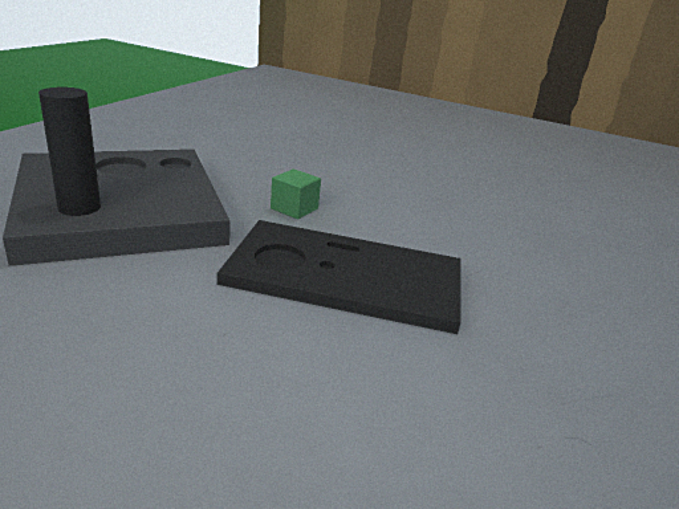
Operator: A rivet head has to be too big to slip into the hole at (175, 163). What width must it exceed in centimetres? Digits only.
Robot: 2.4
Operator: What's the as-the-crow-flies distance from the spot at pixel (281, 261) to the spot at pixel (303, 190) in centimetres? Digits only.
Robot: 7.4
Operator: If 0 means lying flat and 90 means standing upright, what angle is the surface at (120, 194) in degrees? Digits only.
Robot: 0
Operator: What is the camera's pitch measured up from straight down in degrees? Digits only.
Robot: 61
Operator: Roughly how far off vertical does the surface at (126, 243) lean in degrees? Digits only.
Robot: 0
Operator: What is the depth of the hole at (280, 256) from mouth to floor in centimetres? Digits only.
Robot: 0.4
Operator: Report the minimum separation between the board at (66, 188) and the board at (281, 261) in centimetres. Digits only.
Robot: 1.0
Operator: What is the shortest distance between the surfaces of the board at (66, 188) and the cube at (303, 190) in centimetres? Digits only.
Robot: 4.1
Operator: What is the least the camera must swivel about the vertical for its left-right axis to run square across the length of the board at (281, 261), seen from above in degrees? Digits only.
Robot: 82
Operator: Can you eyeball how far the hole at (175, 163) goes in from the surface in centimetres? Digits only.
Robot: 0.5
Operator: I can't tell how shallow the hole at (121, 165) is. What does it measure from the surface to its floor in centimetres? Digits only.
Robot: 0.5
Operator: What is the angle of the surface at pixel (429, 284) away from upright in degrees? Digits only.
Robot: 90
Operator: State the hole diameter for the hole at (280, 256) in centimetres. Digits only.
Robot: 3.1
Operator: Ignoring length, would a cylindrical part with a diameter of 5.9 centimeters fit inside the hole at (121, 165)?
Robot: no
